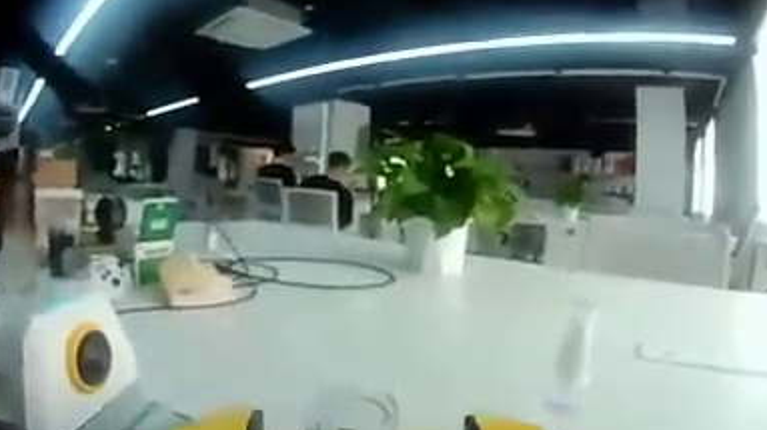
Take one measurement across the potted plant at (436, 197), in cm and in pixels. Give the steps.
Real size: about 24.8 cm
Opposite edges: (401, 221), (496, 159)
Size in the image = sqrt((496 - 401)^2 + (221 - 159)^2) = 113 px
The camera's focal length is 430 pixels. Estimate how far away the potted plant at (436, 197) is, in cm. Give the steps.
Depth = focal length * real size / size in the image = 430 * 24.8 / 113 = 94.4 cm
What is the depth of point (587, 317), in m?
0.260
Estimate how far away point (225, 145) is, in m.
5.370
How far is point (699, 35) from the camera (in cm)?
276.8
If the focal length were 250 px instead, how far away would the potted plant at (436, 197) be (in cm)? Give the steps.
Depth = focal length * real size / size in the image = 250 * 24.8 / 113 = 54.9 cm
